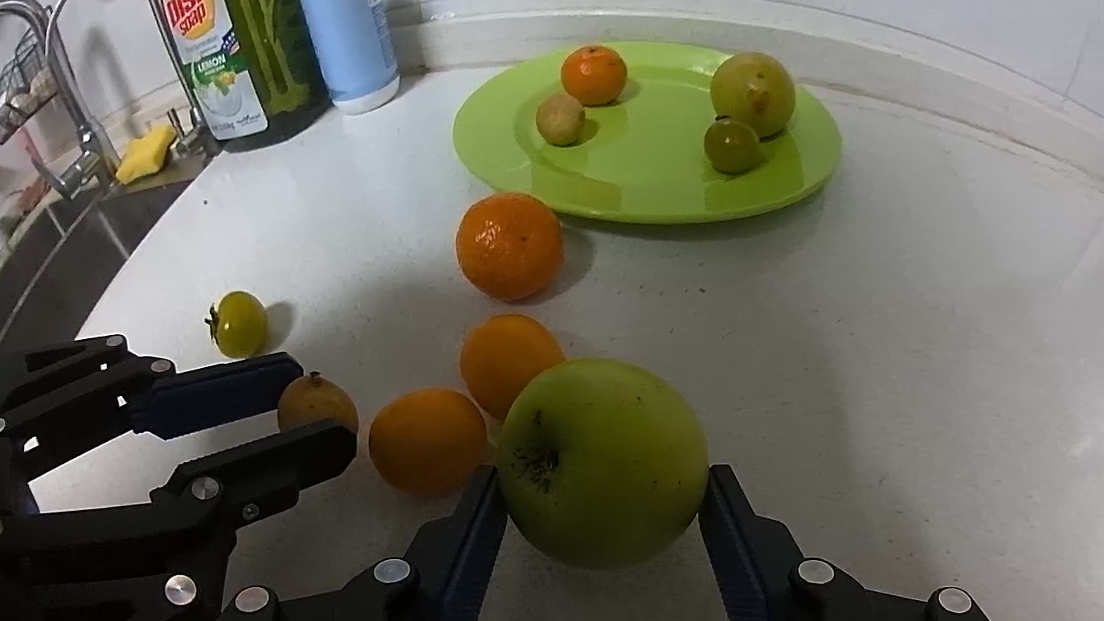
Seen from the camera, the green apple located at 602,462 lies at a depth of 3.8 inches.
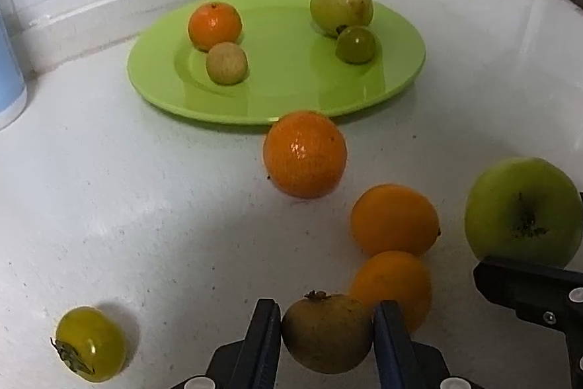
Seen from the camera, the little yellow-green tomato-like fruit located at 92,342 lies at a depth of 4.9 inches.
